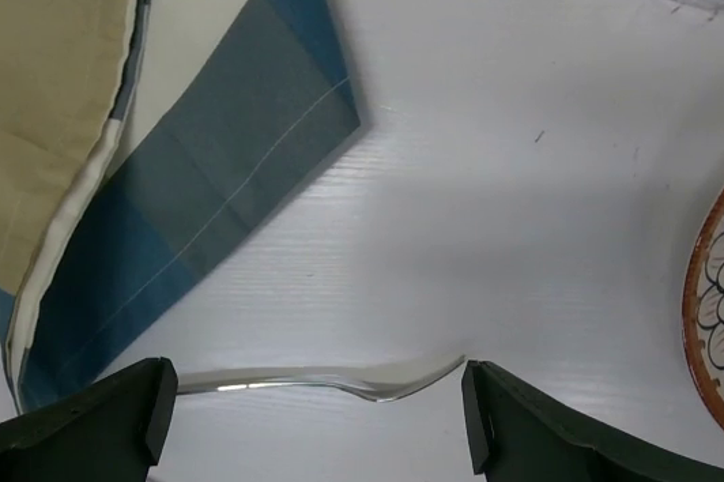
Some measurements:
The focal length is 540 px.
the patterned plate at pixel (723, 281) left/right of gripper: right
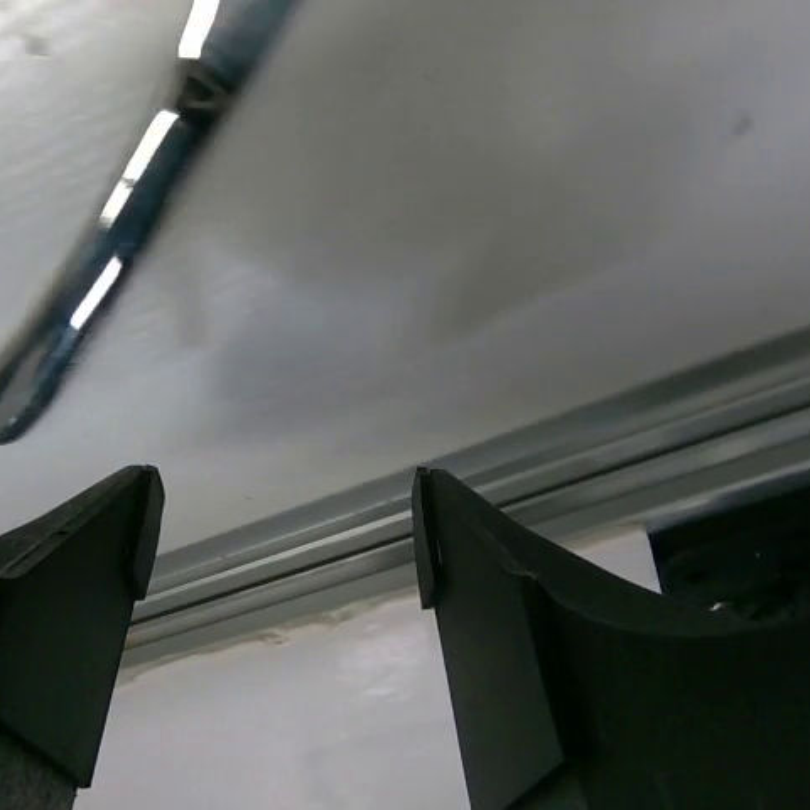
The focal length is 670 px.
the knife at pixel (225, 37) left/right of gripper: left
